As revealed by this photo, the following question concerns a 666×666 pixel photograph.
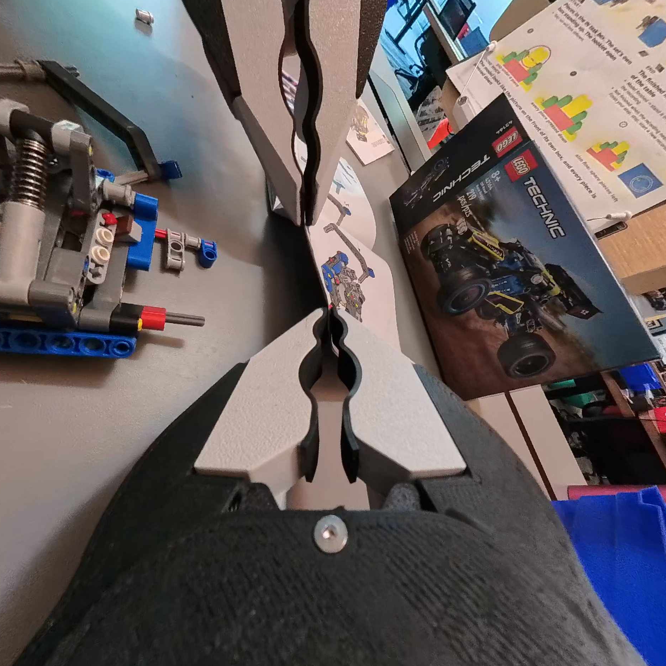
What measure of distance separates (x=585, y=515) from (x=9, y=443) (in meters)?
0.356

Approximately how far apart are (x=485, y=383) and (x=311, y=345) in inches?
8.15

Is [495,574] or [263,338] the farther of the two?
[263,338]

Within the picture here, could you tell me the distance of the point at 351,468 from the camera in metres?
0.077

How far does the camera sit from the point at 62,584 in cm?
8.6

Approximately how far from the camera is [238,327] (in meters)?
0.158

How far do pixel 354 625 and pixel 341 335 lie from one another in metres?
0.087

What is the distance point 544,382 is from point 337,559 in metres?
0.236

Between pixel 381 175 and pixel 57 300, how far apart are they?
389 mm

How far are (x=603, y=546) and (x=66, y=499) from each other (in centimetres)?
30.2

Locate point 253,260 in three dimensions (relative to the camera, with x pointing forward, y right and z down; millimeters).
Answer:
(184, -52, -47)

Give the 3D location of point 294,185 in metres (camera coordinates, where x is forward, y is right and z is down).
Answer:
(0.152, -0.021, -0.078)

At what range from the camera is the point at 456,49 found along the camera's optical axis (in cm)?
170.7

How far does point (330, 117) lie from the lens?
14.3cm

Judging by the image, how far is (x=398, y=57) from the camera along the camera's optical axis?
4267 millimetres

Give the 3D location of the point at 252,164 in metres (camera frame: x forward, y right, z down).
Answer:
(0.218, -0.062, -0.129)

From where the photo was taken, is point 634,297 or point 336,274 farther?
point 634,297

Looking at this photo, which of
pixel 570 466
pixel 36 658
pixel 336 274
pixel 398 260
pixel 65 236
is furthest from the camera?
pixel 570 466

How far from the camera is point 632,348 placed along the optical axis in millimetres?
187

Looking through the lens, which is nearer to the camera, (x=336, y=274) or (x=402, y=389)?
(x=402, y=389)

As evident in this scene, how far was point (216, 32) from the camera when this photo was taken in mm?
114

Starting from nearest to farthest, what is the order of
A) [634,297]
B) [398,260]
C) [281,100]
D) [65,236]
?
1. [65,236]
2. [281,100]
3. [398,260]
4. [634,297]

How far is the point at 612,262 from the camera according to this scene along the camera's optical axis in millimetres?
295
